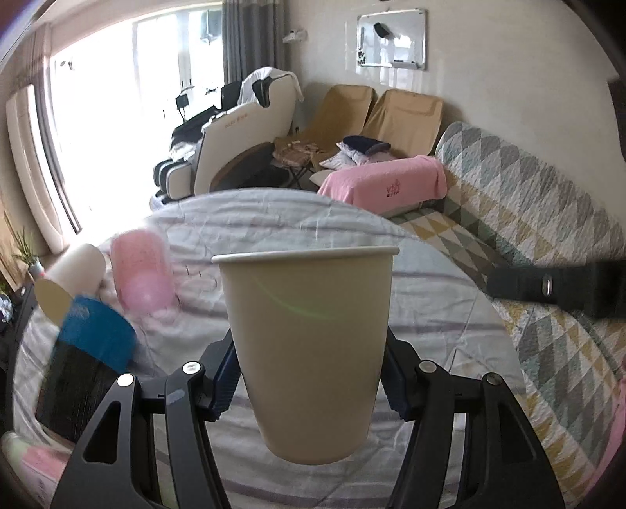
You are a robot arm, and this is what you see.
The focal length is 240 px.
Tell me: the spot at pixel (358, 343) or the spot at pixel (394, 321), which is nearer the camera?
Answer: It looks like the spot at pixel (358, 343) is nearer.
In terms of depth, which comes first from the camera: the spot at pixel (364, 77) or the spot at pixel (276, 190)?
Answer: The spot at pixel (276, 190).
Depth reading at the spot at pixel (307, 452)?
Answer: It's about 0.073 m away.
